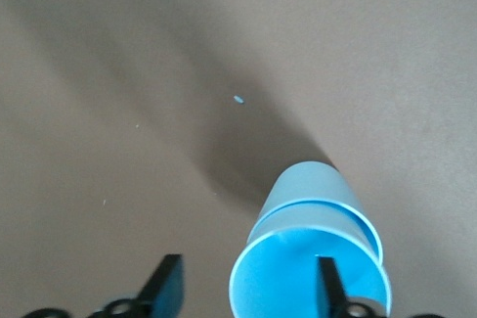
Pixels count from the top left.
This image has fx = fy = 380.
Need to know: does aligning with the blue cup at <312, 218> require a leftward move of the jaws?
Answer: no
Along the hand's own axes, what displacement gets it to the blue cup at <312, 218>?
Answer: 1.1 inches to the right, then 1.2 inches up, then 0.2 inches forward
